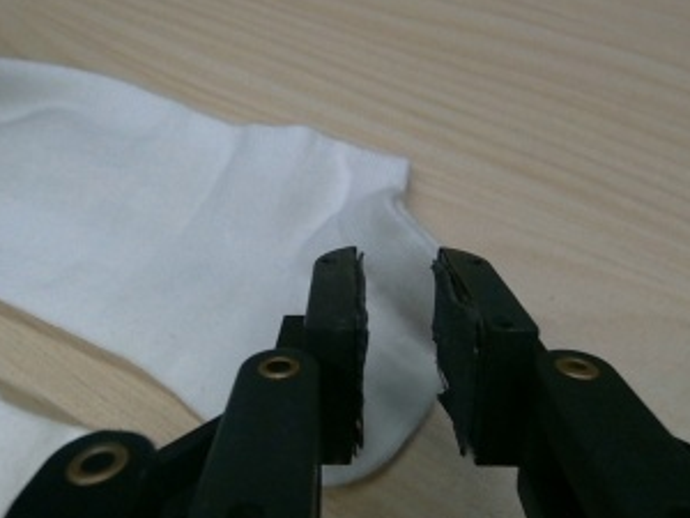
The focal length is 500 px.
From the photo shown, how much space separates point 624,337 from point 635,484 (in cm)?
9.0

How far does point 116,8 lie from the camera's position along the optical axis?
20.2 cm

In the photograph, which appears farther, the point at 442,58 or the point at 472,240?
the point at 442,58

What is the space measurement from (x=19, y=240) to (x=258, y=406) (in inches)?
4.77

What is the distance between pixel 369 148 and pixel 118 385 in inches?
3.95

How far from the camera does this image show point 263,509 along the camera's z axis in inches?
1.90

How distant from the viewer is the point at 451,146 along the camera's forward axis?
0.162 m

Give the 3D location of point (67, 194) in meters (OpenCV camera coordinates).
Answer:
(-0.086, -0.020, 0.155)

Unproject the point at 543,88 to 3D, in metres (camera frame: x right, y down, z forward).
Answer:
(0.070, -0.060, 0.175)

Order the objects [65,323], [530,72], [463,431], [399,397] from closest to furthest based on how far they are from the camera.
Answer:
[463,431] → [399,397] → [65,323] → [530,72]

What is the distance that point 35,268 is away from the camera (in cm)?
14.2

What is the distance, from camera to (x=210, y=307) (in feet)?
0.441

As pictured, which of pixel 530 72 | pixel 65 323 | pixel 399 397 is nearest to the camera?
pixel 399 397

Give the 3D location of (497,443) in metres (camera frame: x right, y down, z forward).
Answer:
(0.023, 0.028, 0.075)

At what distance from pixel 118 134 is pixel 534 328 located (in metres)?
0.149

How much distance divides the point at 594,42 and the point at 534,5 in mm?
29

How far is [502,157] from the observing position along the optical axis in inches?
6.25

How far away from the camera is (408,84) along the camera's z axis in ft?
0.579

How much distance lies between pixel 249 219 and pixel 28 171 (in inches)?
2.97

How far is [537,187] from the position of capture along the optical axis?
15.3cm

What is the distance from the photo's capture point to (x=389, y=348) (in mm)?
109

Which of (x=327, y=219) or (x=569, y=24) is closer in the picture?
(x=327, y=219)

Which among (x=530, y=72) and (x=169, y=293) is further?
(x=530, y=72)
